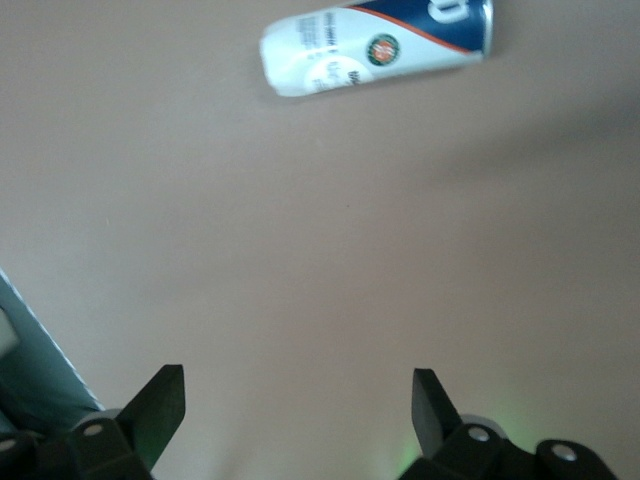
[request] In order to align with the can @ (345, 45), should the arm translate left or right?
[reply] right
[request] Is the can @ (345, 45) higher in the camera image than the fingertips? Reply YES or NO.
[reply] YES
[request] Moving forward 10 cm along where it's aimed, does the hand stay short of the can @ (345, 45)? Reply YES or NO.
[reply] YES
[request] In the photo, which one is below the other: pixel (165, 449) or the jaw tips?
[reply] pixel (165, 449)
